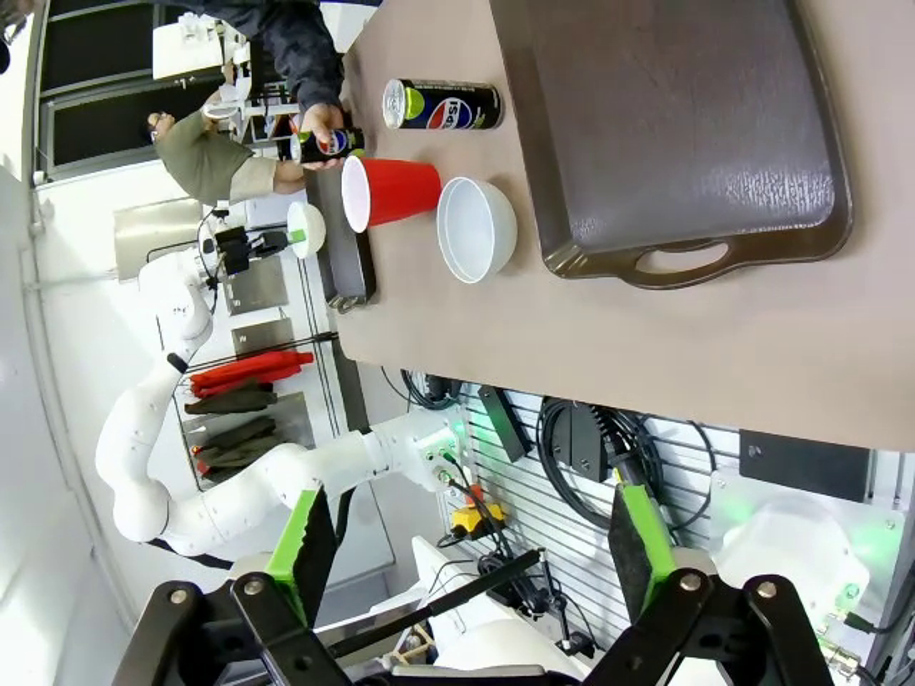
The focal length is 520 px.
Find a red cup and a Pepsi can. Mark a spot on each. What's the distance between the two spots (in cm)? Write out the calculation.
Red cup: at (393, 192), depth ≈ 60.6 cm
Pepsi can: at (445, 103), depth ≈ 46.1 cm
Offset across the image ≈ 8.1 cm
Depth offset = 60.6 − 46.1 = 14.5 cm
Distance = √(offset across the image² + depth offset²) = √(8.1² + 14.5²) = 16.6 cm
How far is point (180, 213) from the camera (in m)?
3.452
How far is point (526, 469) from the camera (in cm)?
89.5
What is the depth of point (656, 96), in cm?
33.5
